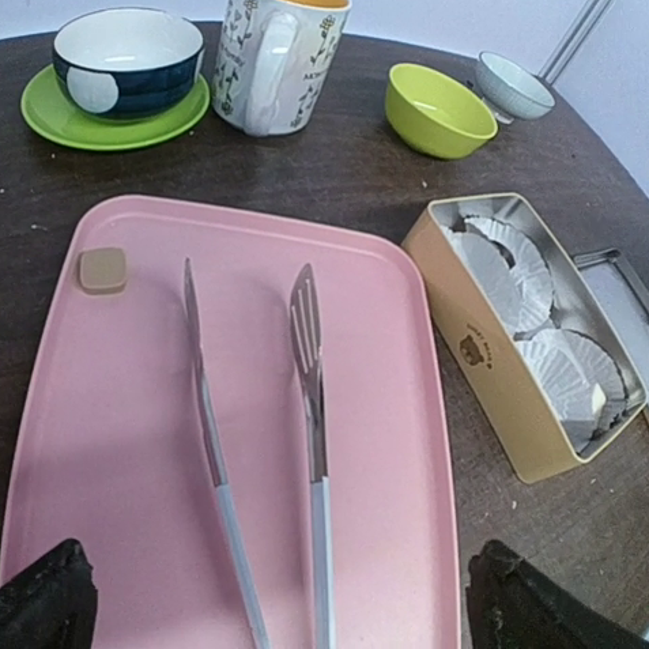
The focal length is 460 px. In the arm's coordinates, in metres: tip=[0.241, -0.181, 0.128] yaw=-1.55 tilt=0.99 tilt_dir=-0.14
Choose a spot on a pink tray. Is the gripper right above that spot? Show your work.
Pink tray: pixel (109, 472)
Where the gripper would land: (220, 577)
Gap right in the image ~ -0.055 m
Gap up in the image ~ 0.045 m
Image right, in the arm's axes = (cos(yaw), sin(yaw)) = (cos(-1.55), sin(-1.55)) = (0.021, -1.000)
Image up, in the arm's axes = (-sin(yaw), cos(yaw)) = (1.000, 0.021)
Move = gap right * image right + gap up * image up = -0.055 * (0.021, -1.000) + 0.045 * (1.000, 0.021) = (0.044, 0.056) m
New position = tip + move = (0.241, -0.181) + (0.044, 0.056) = (0.285, -0.125) m
Distance to move = sqrt(0.044**2 + 0.056**2) = 0.071 m
Lined up (within 0.02 m)? 0.071 >= 0.02, so no
